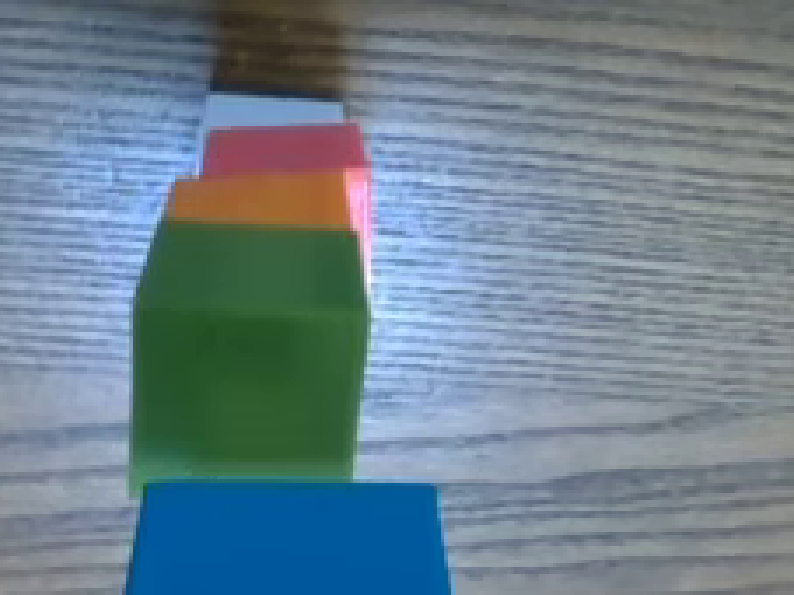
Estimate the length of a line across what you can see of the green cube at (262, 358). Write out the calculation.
True size ~ 2.6 cm
Edges: (133, 356), (360, 361)
Apparent size = sqrt((360 - 133)**2 + (361 - 356)**2) = 227 px
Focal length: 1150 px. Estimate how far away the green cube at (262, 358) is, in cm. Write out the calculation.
Depth = focal length * true size / apparent size = 1150 * 2.6 / 227 = 13.2 cm
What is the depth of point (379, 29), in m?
0.215
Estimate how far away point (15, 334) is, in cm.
24.0
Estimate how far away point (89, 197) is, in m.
0.228
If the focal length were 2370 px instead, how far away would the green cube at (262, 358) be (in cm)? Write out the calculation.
Depth = focal length * true size / apparent size = 2370 * 2.6 / 227 = 27.1 cm
